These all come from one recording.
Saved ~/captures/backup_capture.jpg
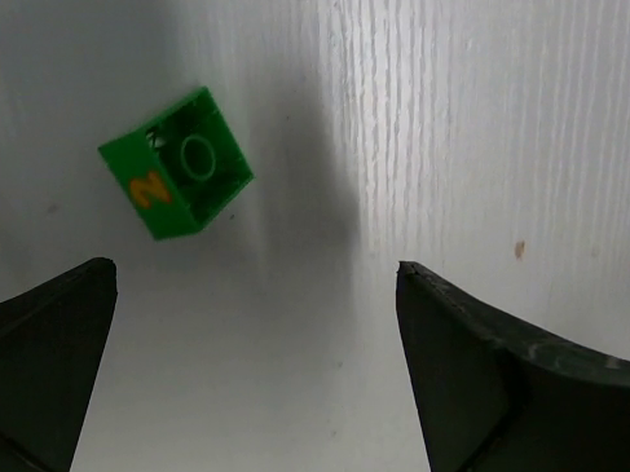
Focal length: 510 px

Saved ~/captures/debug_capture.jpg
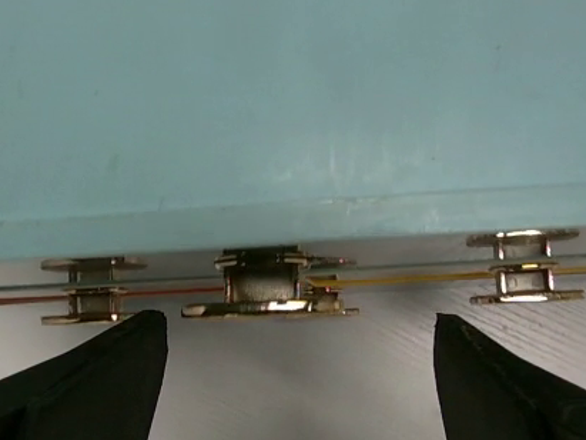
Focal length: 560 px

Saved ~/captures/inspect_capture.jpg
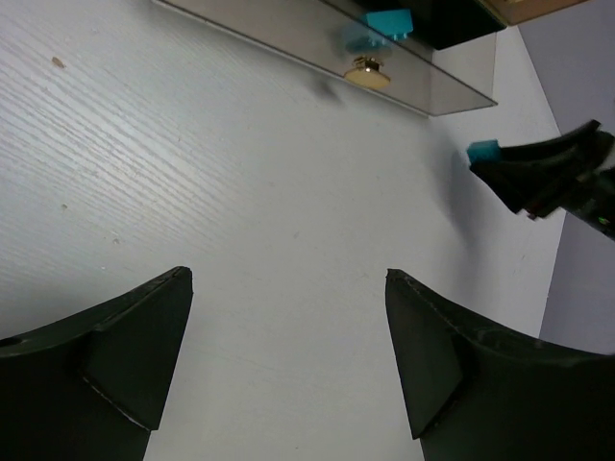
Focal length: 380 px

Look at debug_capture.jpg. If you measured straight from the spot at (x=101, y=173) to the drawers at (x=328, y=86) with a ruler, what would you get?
~4.6 centimeters

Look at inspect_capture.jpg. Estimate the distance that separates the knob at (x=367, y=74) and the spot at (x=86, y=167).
~21.3 centimeters

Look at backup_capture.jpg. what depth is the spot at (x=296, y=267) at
~18.3 centimeters

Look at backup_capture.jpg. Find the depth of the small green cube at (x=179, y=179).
~13.7 centimeters

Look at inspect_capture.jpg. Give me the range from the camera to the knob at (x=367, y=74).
~29.7 centimeters

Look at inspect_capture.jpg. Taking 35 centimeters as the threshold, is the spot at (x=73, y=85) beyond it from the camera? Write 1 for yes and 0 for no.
0

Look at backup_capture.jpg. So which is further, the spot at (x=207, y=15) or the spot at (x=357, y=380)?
the spot at (x=357, y=380)

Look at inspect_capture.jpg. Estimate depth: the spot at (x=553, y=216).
~75.0 centimeters

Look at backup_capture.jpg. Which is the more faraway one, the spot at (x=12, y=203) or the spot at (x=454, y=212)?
the spot at (x=454, y=212)

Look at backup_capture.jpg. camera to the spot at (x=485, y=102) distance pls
~16.9 centimeters

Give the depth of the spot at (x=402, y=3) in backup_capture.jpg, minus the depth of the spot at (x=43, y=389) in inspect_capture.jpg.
8.8 centimeters

